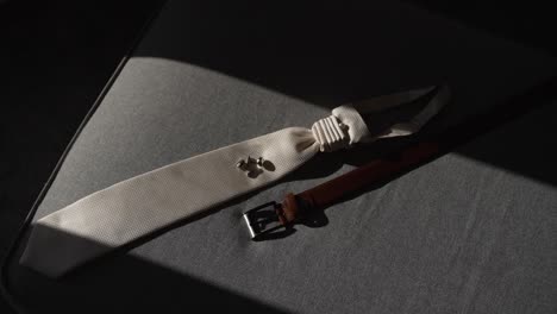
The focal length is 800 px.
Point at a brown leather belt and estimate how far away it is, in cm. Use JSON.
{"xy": [335, 190], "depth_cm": 106.7}
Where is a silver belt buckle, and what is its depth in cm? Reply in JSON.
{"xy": [263, 220], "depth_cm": 105.4}
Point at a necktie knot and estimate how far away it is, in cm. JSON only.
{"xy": [331, 134], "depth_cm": 106.5}
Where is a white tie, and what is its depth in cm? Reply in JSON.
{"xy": [199, 183], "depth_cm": 106.5}
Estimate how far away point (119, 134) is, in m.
1.085
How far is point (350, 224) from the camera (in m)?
1.061
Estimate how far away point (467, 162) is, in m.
1.096
